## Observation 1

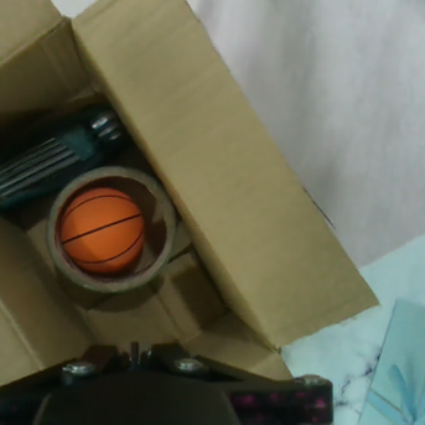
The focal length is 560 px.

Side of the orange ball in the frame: left.
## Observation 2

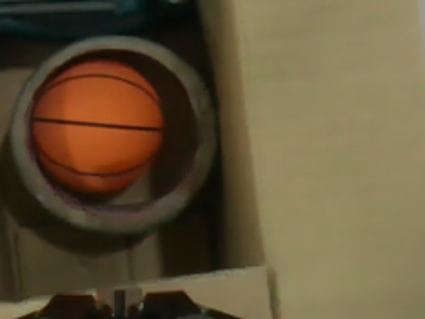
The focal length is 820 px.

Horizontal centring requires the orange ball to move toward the right.
